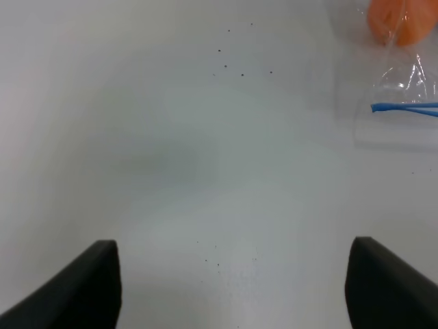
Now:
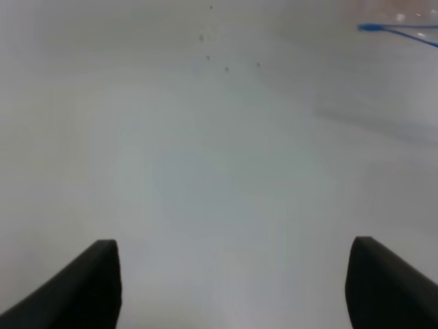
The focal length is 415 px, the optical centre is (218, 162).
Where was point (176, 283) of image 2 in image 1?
[188, 249]
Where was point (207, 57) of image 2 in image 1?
[224, 64]
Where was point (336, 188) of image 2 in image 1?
[347, 169]
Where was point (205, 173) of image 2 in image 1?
[220, 154]
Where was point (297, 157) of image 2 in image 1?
[307, 143]
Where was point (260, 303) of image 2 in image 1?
[274, 271]
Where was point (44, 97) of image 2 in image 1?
[76, 91]
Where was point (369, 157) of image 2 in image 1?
[377, 144]
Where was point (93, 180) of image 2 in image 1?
[113, 157]
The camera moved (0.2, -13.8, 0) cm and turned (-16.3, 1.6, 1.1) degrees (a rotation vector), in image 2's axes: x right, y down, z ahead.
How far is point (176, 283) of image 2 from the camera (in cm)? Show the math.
In image 1: (188, 249)
Lens distortion: small
Without the rotation = (188, 249) rotated by (16.3, -1.6, -1.1) degrees = (177, 130)
Disparity in y = 130 - 283 = -153 px
Pixels from centre = 130 - 162 = -32 px
Depth = (focal length × move down - pixels from centre × move ahead) / disparity = (415 × (-13.8) - (-32) × 0) / (-153) = (-5727 - 0) / (-153) = -5727 / (-153) = 37.4 cm
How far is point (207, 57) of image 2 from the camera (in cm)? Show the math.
In image 1: (224, 64)
Lens distortion: small
Without the rotation = (224, 64) rotated by (16.3, -1.6, -1.1) degrees = (209, -74)
Disparity in y = -74 - 57 = -131 px
Pixels from centre = -74 - 162 = -236 px
Depth = (focal length × move down - pixels from centre × move ahead) / disparity = (415 × (-13.8) - (-236) × 0) / (-131) = (-5727 - 0) / (-131) = -5727 / (-131) = 43.7 cm
